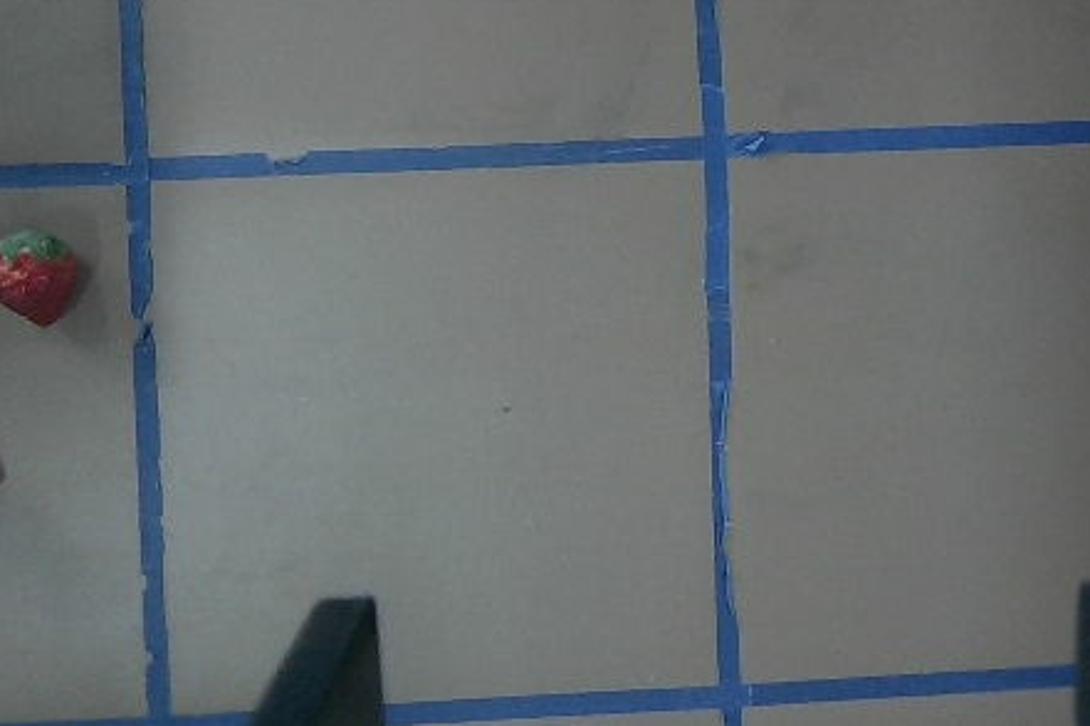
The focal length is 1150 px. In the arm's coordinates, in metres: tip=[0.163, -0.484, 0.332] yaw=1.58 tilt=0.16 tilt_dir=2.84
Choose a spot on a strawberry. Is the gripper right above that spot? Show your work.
Strawberry: pixel (33, 267)
Spot straight below the gripper: (634, 375)
Error right in the image: about -0.239 m
Error up in the image: about 0.050 m
Image right, in the arm's axes = (cos(yaw), sin(yaw)) = (cos(1.58), sin(1.58)) = (-0.009, 1.000)
Image up, in the arm's axes = (-sin(yaw), cos(yaw)) = (-1.000, -0.009)
Move = error right * image right + error up * image up = -0.239 * (-0.009, 1.000) + 0.050 * (-1.000, -0.009) = (-0.048, -0.239) m
Goal = tip + move = (0.163, -0.484) + (-0.048, -0.239) = (0.115, -0.723) m
Length of the move = sqrt((-0.048)^2 + (-0.239)^2) = 0.244 m
Lined up (within 0.02 m)? 0.244 >= 0.02, so no
